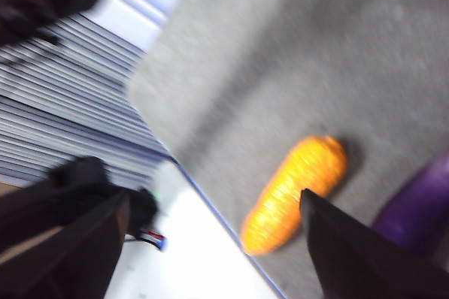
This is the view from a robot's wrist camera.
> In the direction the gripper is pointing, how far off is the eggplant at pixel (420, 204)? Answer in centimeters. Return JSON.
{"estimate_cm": 10.4}
